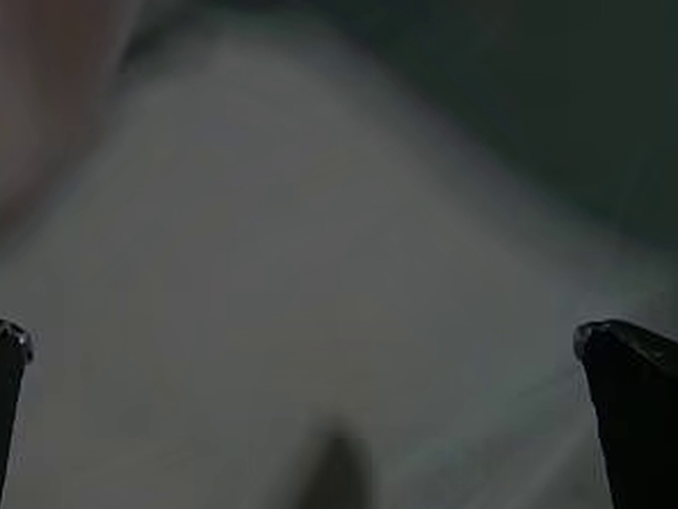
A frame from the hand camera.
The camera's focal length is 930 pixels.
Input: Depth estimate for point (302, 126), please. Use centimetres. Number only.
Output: 18.1
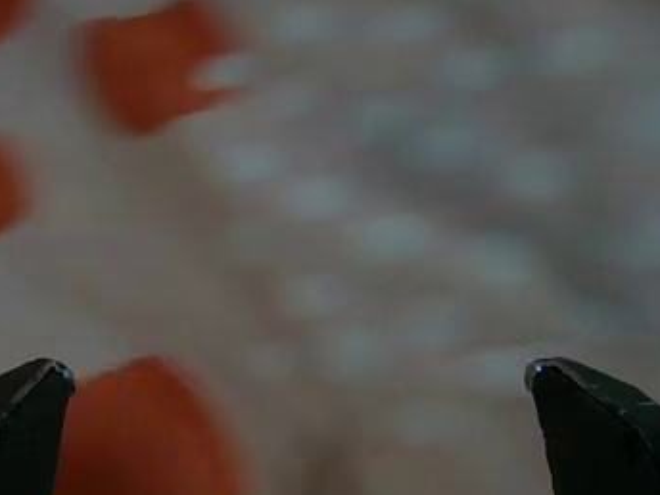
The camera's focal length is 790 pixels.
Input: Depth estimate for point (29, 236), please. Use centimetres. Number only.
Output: 22.7
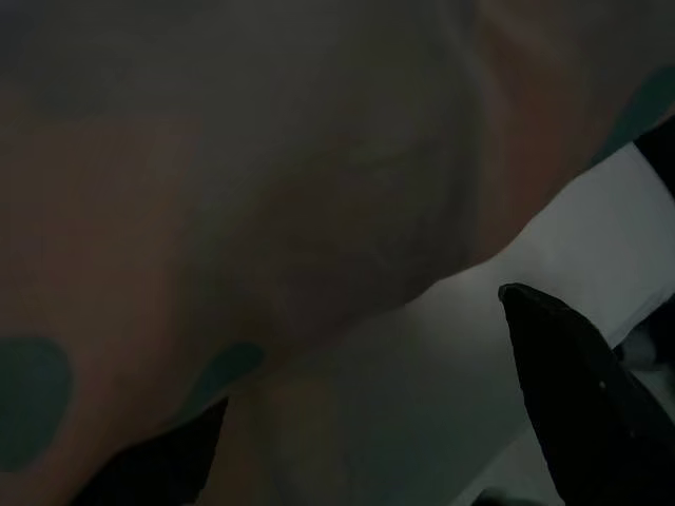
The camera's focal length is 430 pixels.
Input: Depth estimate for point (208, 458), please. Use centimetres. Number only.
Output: 8.5
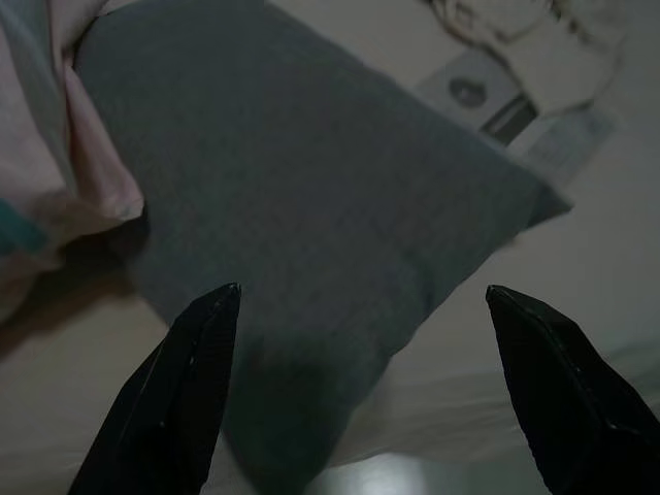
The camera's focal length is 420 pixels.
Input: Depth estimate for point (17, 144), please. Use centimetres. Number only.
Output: 18.7
